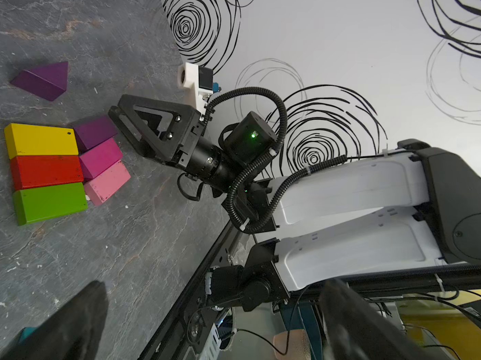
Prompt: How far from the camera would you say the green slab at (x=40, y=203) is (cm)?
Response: ~21.7 cm

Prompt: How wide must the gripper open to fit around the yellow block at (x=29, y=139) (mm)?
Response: ~29 mm

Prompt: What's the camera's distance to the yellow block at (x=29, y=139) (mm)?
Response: ~225 mm

